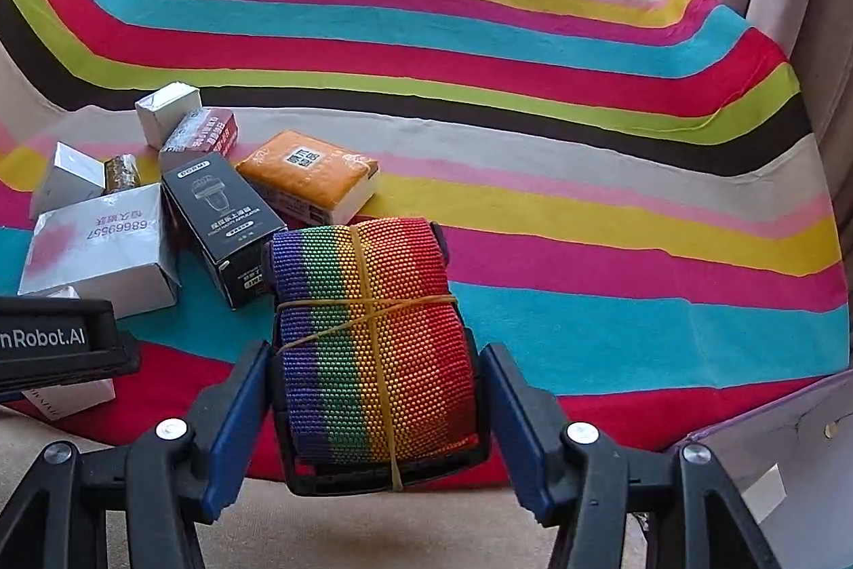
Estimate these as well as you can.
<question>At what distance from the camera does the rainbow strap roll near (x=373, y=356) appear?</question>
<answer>It's roughly 10.4 centimeters from the lens.</answer>
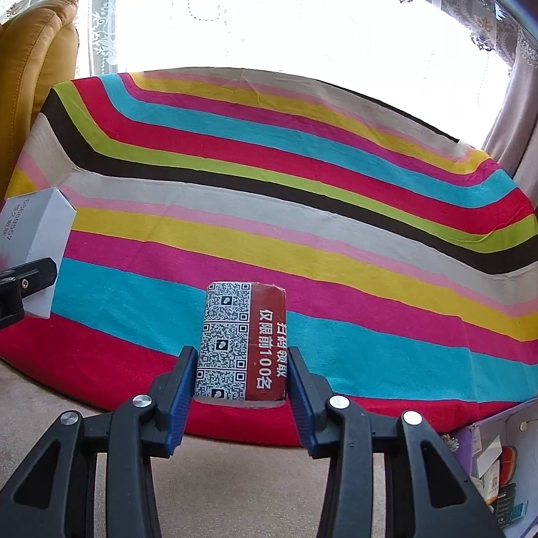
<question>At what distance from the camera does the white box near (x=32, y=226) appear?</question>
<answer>It's roughly 12.4 centimeters from the lens.</answer>
